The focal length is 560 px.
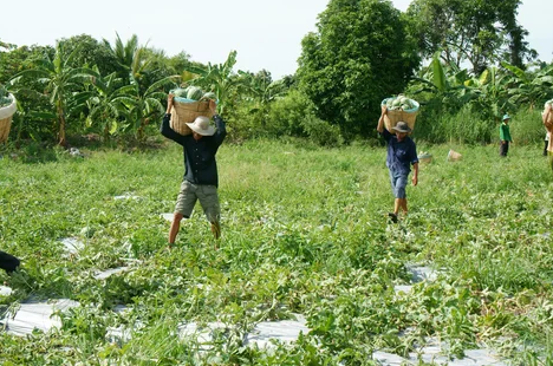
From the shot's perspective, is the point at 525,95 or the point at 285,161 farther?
the point at 525,95

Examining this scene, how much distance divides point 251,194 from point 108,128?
12.5 m

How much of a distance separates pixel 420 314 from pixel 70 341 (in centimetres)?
242

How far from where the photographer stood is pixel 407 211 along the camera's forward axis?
7.72m

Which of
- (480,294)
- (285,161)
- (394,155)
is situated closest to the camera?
(480,294)

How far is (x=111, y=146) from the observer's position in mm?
20406

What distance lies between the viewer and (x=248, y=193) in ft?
32.4

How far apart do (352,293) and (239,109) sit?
65.9 ft

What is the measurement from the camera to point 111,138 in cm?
2124

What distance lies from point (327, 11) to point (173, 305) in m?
20.0

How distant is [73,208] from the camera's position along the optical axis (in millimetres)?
8852

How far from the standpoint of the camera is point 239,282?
4715 millimetres

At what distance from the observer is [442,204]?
838cm

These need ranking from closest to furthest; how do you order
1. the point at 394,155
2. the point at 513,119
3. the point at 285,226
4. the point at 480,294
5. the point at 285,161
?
the point at 480,294, the point at 285,226, the point at 394,155, the point at 285,161, the point at 513,119

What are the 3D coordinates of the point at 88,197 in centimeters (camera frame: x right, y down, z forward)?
(-334, 26, 990)

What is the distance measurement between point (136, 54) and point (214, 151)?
59.0ft

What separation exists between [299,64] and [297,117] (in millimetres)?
2260

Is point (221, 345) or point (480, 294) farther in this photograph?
point (480, 294)

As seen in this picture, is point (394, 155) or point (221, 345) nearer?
point (221, 345)

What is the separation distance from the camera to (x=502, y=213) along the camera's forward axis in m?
7.65

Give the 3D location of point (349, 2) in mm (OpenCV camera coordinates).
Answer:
(2802, -6958, 21926)

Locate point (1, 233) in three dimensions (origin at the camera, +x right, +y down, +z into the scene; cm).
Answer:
(-349, 64, 707)

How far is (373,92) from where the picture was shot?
821 inches
